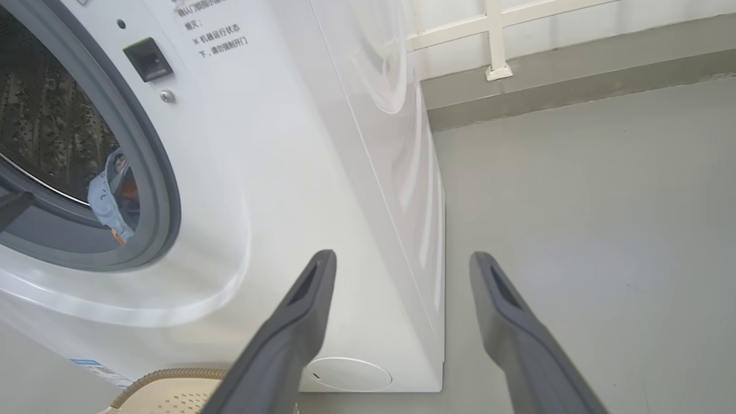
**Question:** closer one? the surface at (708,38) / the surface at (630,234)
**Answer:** The surface at (630,234)

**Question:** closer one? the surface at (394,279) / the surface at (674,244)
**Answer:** The surface at (394,279)

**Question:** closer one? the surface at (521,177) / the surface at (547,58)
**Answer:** The surface at (521,177)

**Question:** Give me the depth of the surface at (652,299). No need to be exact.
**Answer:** 388 millimeters

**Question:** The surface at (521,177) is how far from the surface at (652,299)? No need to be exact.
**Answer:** 295 millimeters

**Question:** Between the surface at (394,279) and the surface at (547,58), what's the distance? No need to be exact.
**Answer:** 786 millimeters

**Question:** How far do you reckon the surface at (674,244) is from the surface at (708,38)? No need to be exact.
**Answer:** 556 millimeters

